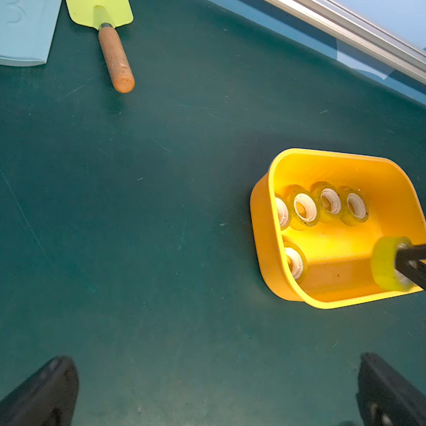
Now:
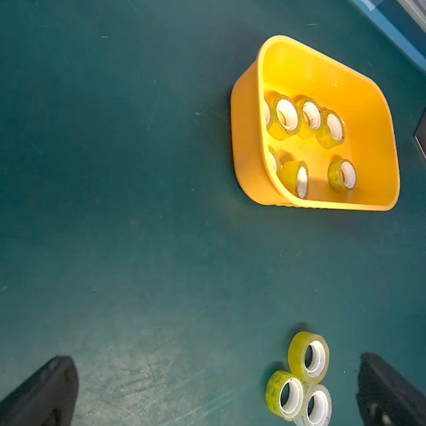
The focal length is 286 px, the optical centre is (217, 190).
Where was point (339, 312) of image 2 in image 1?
hidden
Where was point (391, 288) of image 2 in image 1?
out of view
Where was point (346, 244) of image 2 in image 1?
[387, 326]
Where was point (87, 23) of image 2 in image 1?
[126, 171]
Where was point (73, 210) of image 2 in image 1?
[121, 337]
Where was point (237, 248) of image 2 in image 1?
[270, 349]
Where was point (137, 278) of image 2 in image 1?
[178, 393]
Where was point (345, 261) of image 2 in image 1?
[389, 345]
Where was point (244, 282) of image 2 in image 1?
[280, 383]
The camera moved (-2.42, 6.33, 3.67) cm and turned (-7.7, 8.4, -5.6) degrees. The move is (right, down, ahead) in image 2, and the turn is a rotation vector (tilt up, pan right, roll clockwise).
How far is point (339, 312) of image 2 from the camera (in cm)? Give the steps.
Match in image 1: hidden, so can't triangulate
Depth by eye ≈ 36.8 cm
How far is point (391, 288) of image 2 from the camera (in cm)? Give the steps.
Match in image 1: out of view, so can't triangulate
Depth by eye ≈ 44.4 cm
